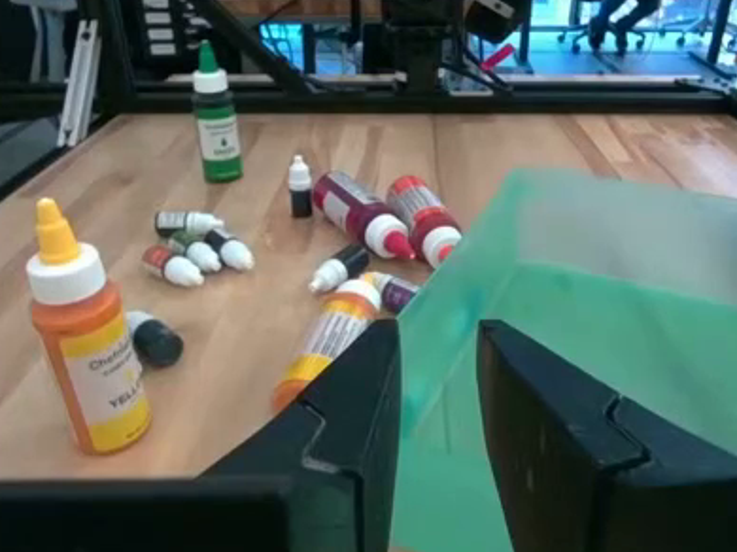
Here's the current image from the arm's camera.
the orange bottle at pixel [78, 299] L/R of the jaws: left
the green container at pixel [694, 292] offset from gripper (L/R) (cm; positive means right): +17.8
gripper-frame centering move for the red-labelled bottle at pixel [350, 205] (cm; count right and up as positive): (-4.1, -6.9)
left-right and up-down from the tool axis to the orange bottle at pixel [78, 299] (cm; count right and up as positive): (-13.5, -4.8)
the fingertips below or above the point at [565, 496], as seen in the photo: above
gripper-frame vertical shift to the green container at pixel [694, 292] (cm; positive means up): -10.4
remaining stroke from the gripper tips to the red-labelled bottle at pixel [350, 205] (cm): 32.7
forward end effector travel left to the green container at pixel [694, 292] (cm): 25.4
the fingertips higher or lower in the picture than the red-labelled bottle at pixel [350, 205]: lower
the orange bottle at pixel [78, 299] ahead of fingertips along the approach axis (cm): 12.4
